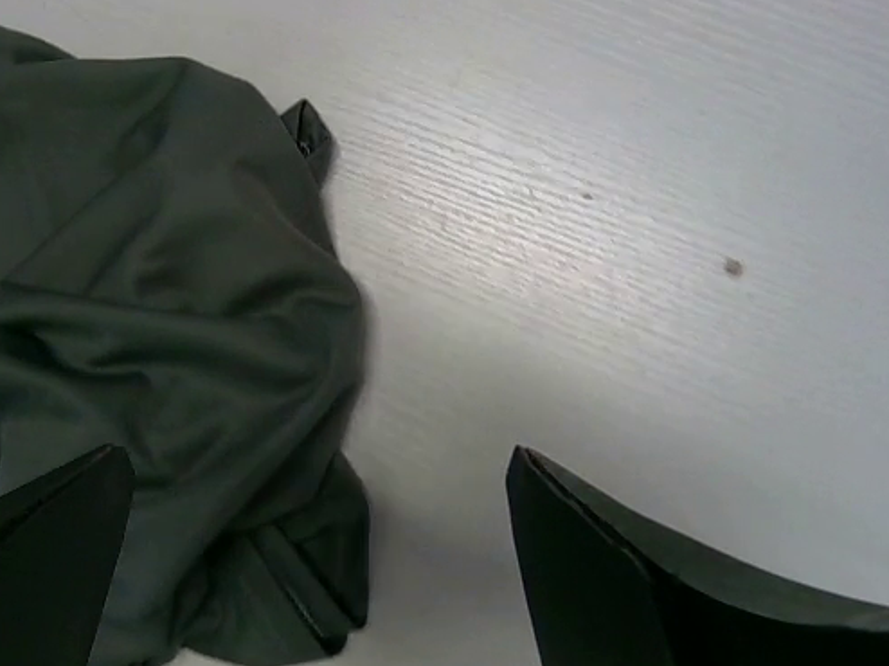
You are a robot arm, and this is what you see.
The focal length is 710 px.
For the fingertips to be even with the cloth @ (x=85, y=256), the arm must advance 12.7 centimetres.
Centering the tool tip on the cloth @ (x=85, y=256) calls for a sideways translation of 9.5 centimetres left.
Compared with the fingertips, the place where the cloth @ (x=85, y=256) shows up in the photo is higher.
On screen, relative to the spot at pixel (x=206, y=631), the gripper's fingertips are higher.
